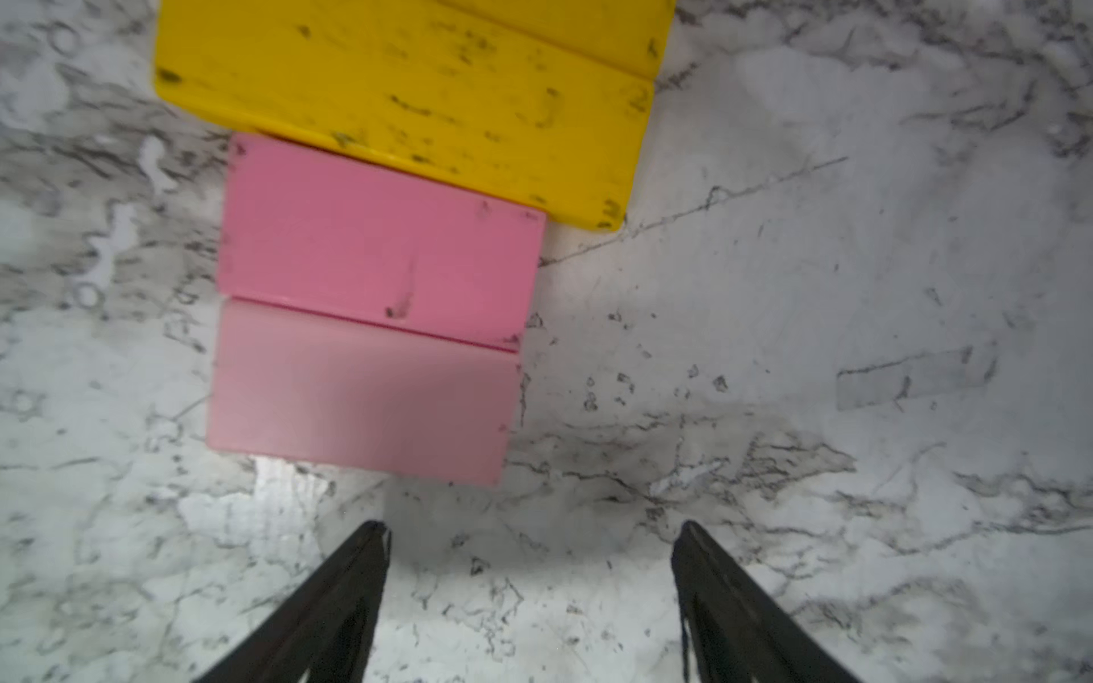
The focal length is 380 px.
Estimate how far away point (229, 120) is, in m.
0.07
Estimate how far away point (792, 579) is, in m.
0.12
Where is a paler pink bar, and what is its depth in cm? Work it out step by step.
Pixel: (361, 396)
Endpoints: (212, 373), (514, 413)
Apparent span = √((514 − 212)² + (413 − 373)²) = 305 px
Actual span ≈ 6.0 cm
Distance = focal length × actual span ÷ apparent span = 380 × 6.0 ÷ 305 = 7.5 cm
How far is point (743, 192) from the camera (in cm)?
10.2
